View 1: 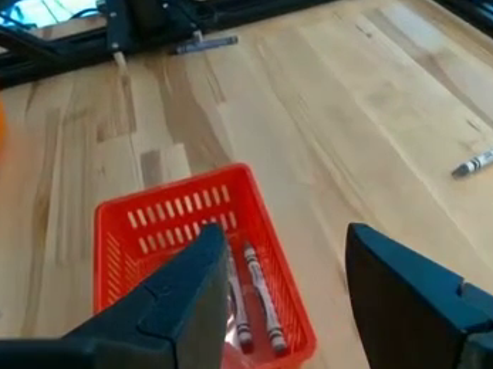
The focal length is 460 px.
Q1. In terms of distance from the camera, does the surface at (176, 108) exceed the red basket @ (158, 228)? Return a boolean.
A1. True

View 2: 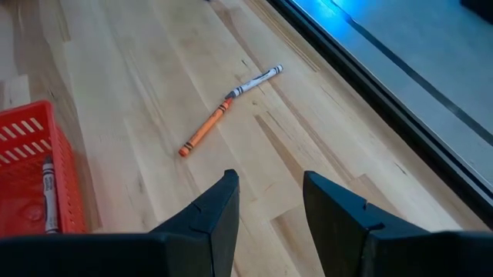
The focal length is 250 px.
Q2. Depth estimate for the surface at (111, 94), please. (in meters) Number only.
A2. 0.297

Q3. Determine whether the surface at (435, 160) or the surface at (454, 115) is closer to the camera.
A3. surface at (435, 160)

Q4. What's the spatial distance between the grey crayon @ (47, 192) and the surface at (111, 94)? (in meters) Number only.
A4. 0.128

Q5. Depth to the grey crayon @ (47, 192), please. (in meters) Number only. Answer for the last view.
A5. 0.221

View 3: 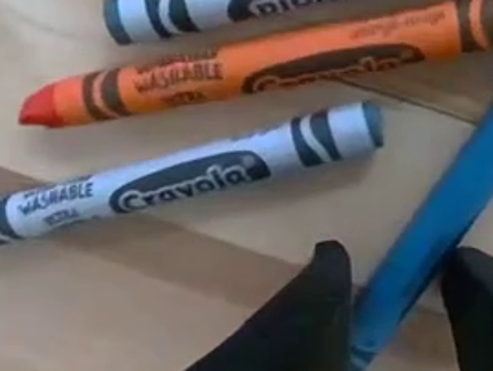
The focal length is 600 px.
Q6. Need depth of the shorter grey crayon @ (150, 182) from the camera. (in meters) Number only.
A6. 0.105

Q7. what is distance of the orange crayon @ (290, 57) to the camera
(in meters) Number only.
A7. 0.092

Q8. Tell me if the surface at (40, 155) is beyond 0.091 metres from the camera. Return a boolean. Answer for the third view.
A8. True

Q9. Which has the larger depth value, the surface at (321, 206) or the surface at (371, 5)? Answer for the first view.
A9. surface at (371, 5)

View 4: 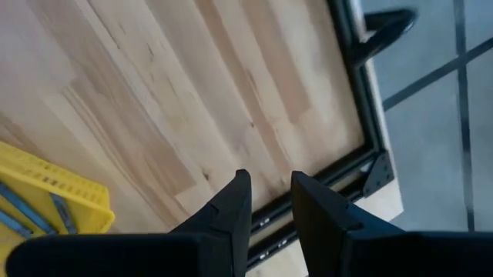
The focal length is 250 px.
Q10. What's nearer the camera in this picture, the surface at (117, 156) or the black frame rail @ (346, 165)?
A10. surface at (117, 156)

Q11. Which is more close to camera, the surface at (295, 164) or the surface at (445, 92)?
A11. surface at (295, 164)

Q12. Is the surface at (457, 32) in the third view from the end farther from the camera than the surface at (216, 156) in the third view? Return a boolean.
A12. True

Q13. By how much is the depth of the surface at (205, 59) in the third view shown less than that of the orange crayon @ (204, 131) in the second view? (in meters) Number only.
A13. 0.175

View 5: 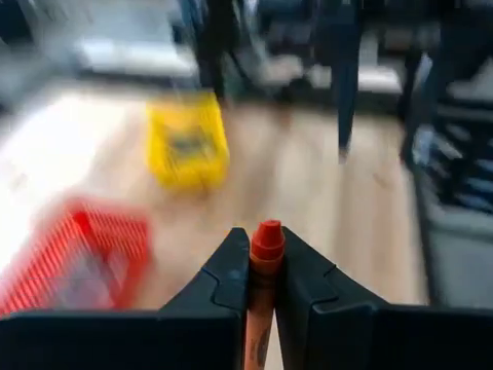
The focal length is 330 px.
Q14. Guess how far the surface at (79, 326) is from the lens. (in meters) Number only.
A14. 0.033

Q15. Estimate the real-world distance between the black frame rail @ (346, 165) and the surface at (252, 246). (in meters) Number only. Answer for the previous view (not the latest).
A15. 0.187

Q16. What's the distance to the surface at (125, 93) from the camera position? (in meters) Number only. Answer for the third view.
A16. 0.102

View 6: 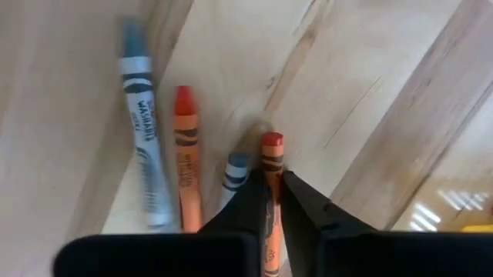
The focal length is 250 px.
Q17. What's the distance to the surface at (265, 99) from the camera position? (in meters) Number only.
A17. 0.090

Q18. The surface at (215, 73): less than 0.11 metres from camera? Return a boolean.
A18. True

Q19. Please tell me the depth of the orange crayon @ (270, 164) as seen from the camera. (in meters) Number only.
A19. 0.093

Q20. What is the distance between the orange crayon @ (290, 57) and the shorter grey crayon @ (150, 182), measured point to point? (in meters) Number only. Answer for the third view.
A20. 0.032

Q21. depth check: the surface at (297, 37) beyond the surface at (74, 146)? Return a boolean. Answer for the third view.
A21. False

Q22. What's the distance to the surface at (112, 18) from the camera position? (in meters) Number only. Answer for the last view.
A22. 0.074

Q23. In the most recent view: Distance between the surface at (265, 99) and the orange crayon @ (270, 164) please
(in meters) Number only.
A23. 0.024

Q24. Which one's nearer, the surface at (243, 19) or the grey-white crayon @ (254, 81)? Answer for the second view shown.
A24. grey-white crayon @ (254, 81)

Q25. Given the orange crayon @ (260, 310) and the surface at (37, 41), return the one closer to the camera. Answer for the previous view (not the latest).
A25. orange crayon @ (260, 310)

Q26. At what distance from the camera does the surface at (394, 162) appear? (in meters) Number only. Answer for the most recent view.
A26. 0.107

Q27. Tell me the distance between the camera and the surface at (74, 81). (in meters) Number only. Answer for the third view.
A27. 0.106

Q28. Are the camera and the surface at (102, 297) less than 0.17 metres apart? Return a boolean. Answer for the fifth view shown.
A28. False

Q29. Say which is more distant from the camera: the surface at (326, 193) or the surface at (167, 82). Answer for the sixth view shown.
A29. surface at (326, 193)

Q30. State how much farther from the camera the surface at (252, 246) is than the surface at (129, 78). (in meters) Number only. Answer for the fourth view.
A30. 0.119

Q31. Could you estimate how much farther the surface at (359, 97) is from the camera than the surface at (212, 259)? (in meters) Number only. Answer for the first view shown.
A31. 0.383

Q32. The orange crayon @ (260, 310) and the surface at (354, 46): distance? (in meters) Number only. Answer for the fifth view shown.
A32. 0.177

